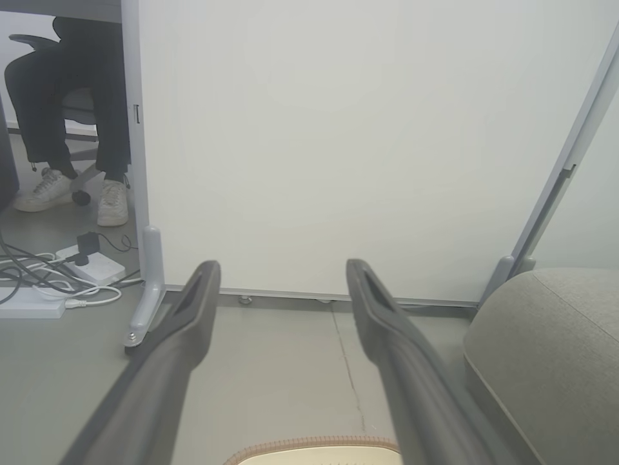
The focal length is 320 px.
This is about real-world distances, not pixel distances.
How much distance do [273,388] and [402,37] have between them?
706mm

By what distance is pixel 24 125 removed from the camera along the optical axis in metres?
0.938

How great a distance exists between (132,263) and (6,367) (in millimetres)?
415

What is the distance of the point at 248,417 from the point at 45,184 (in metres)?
1.201

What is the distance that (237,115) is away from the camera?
1.885 ft

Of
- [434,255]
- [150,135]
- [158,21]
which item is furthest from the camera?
[434,255]

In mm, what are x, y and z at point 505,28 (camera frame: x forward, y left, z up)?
(572, -363, 376)

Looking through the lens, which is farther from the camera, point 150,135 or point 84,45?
point 84,45

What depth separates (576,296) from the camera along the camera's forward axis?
500 mm

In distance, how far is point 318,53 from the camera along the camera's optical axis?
1.784ft

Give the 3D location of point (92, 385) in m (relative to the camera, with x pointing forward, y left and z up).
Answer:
(0.557, 0.408, -0.289)

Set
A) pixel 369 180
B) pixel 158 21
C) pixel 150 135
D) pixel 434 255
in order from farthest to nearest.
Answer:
1. pixel 434 255
2. pixel 369 180
3. pixel 150 135
4. pixel 158 21

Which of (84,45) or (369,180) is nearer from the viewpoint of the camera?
(369,180)

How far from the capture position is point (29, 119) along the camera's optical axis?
0.935m

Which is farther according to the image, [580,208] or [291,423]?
[580,208]

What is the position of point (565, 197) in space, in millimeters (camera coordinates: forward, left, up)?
(791, -630, 85)

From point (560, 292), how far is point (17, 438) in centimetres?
90.1

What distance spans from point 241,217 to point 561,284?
1.956ft

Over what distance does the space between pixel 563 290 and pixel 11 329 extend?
107.2 cm

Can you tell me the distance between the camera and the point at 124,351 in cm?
63.6

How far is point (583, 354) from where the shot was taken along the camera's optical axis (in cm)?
44.2

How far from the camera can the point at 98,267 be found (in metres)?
0.832

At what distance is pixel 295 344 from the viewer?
0.742 metres
